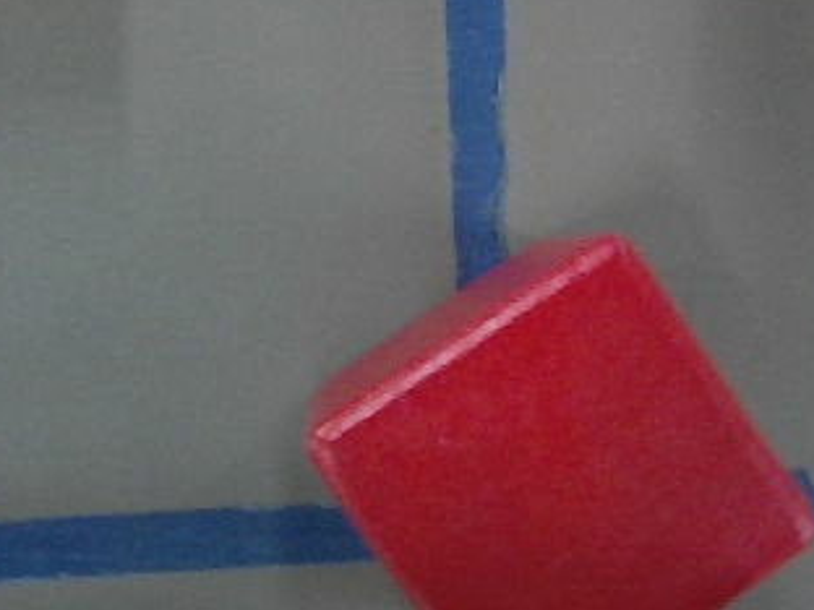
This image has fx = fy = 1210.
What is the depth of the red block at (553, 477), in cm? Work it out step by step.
Physical span ≈ 4.8 cm
Edges: (403, 585), (713, 364)
Apparent span = sqrt((713 - 403)^2 + (585 - 364)^2) = 381 px
Distance from the camera = focal length * physical span / apparent span = 1210 * 4.8 / 381 = 15.2 cm
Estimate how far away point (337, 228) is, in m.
0.200
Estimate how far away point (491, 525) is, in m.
0.153
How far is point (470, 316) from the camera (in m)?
0.161
